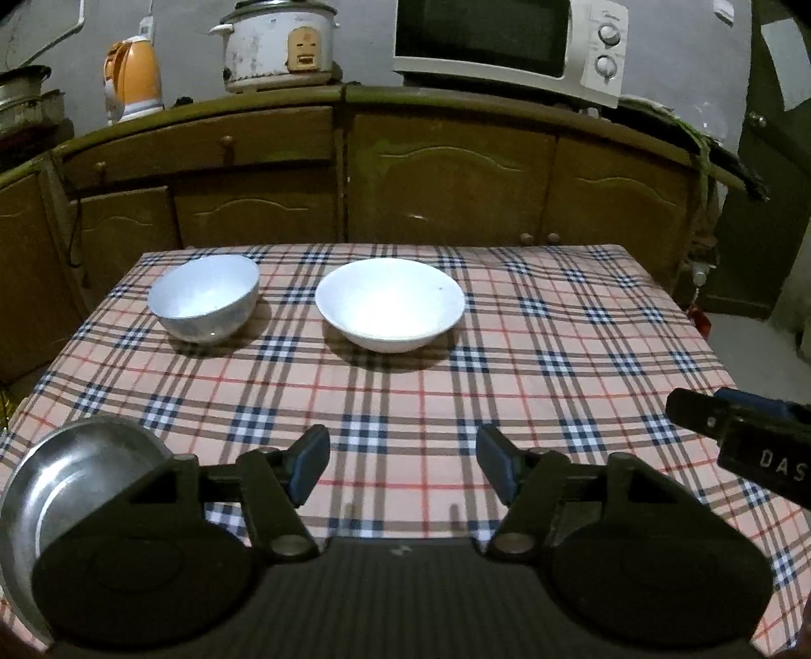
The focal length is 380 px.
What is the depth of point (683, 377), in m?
0.382
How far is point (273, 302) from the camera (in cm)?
45.3
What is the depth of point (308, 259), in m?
0.538
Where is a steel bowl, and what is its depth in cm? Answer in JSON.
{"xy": [88, 461], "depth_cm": 24.2}
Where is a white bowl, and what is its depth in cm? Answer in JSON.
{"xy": [386, 305], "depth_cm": 43.1}
